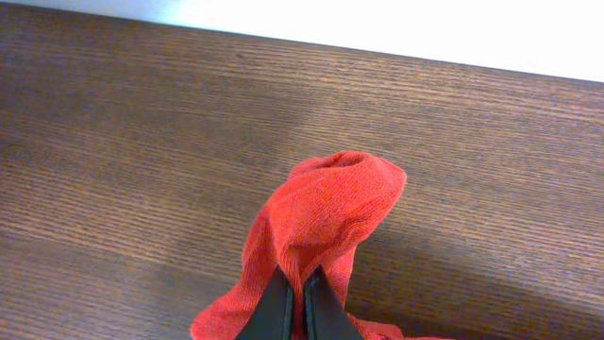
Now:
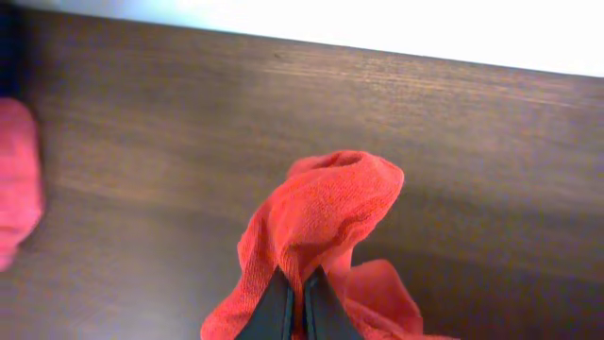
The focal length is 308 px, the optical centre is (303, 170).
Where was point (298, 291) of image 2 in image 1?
on the gripper
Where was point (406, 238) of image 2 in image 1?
[404, 299]
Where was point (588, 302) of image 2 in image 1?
out of view
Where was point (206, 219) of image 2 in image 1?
[138, 269]
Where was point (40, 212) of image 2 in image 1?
out of view
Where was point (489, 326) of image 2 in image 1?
out of view
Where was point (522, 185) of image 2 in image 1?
[557, 228]
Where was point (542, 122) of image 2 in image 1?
[580, 145]
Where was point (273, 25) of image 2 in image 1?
[234, 16]
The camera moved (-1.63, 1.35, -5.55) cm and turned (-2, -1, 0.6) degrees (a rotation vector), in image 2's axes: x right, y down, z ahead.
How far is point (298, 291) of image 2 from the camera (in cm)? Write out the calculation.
Same point in image 1: it moves with the camera, so can't triangulate
Estimated depth ≈ 7.8 cm
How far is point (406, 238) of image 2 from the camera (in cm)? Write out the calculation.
Same point in image 1: (404, 299)
Lens distortion: small
Corrected for the turn = (404, 299) rotated by (2, 1, -0.6) degrees = (410, 286)
Shift in y = 286 - 238 = 48 px
Pixels from centre = 286 - 170 = 116 px
Depth = (focal length * move down - pixels from centre * move ahead) / shift = (308 * 1.35 - 116 * (-5.55)) / 48 = (415.8 - (-643.8)) / 48 = 1059.6 / 48 = 22.1 cm
